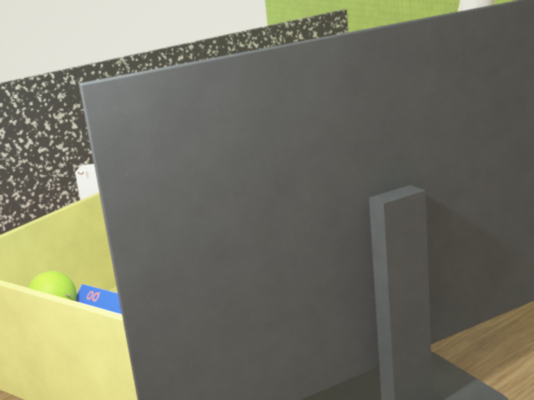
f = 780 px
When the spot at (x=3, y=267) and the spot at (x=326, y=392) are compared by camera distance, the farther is the spot at (x=3, y=267).
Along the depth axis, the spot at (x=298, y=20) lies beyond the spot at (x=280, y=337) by 130 centimetres.
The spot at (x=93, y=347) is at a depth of 91 centimetres.
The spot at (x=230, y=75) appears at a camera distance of 71 centimetres.
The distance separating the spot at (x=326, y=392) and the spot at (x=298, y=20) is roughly 136 centimetres.
